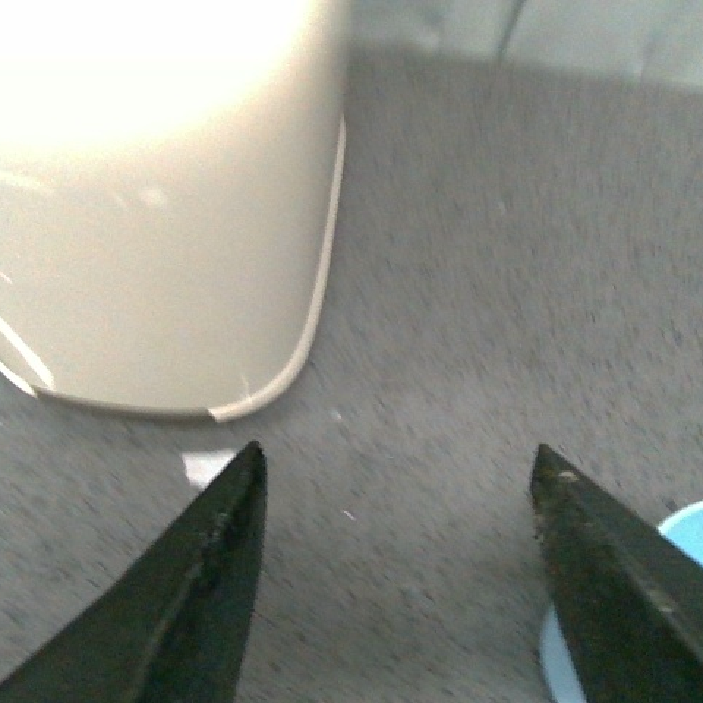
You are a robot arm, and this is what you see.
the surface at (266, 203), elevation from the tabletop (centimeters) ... 13.8
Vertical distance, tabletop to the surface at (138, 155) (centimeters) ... 15.4
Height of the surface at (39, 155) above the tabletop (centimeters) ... 15.2
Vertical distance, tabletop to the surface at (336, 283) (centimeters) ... 0.0
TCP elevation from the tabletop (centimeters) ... 14.8
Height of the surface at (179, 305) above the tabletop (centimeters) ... 10.6
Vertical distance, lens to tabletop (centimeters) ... 24.3
